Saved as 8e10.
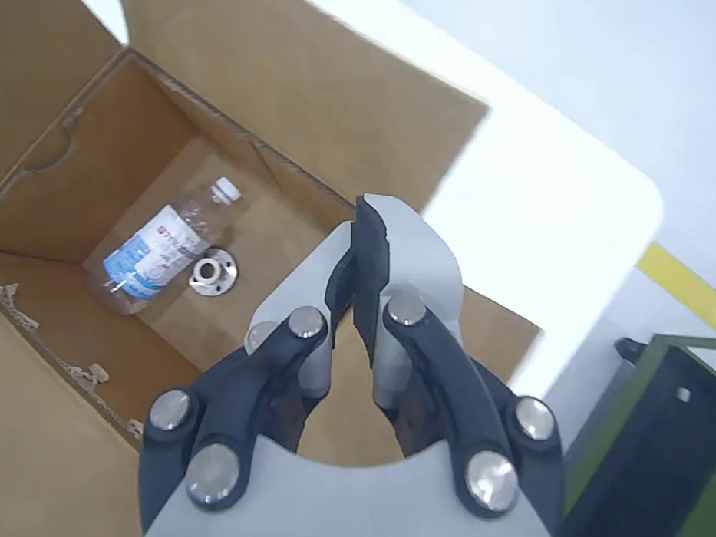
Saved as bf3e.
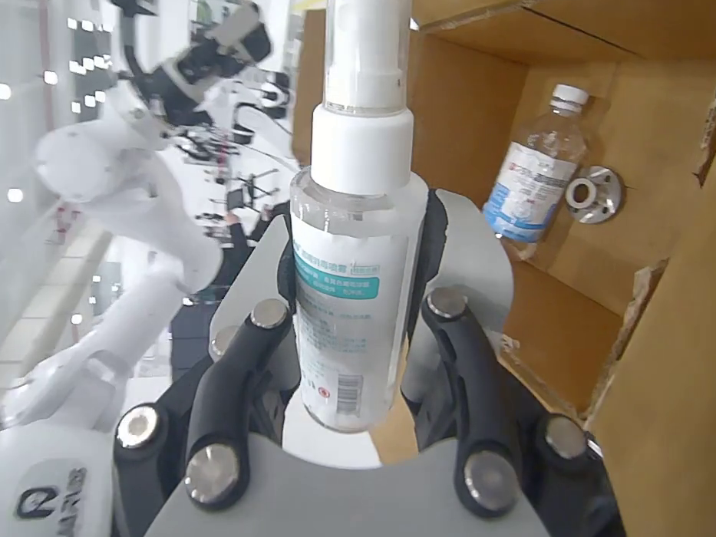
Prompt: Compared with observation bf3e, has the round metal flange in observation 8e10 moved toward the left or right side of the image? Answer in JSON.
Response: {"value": "left"}

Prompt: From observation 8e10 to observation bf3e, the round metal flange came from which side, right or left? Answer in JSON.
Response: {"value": "left"}

